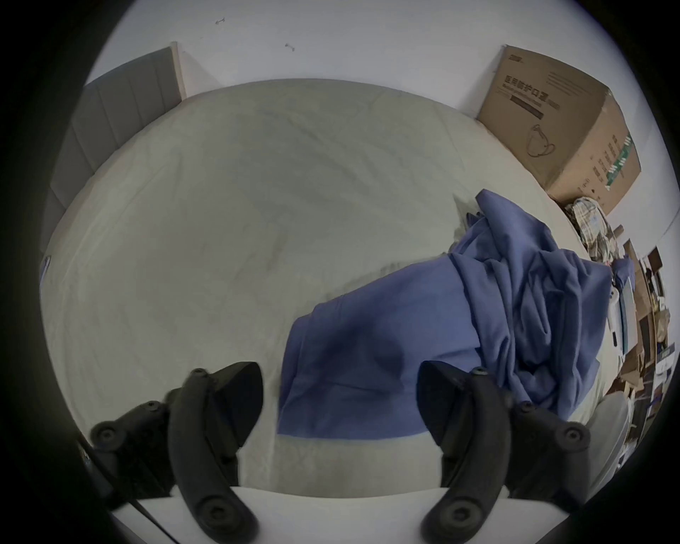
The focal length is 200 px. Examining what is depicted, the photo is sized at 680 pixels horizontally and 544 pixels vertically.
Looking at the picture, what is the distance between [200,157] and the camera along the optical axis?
8.70 inches

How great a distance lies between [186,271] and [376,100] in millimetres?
614

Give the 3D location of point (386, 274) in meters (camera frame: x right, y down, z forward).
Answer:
(0.037, 0.001, 0.159)

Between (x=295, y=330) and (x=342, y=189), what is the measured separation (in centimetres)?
15.2

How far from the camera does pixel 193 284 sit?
5.29 inches

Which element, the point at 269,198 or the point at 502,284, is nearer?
the point at 502,284

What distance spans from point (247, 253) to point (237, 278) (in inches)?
0.94

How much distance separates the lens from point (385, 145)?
27.0 centimetres

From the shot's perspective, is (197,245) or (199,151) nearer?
(197,245)

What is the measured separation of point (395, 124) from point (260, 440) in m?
0.505

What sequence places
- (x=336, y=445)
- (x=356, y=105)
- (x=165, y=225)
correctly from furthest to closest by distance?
(x=356, y=105) → (x=165, y=225) → (x=336, y=445)

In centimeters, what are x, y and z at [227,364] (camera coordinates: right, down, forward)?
(-7.5, 6.2, 11.1)

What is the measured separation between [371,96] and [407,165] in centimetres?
43.7

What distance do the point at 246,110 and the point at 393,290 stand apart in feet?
1.649

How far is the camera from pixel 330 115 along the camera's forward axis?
31.7 cm

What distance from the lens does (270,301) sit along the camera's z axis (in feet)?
0.451

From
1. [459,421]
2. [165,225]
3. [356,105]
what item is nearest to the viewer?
[459,421]

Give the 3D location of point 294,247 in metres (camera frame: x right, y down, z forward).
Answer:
(-0.038, -0.021, 0.161)

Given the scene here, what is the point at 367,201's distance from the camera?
197 mm

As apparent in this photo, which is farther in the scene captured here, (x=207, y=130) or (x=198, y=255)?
(x=207, y=130)

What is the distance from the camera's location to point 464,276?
145 millimetres

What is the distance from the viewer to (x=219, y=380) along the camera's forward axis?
0.069m

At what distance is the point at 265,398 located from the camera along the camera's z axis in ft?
0.348
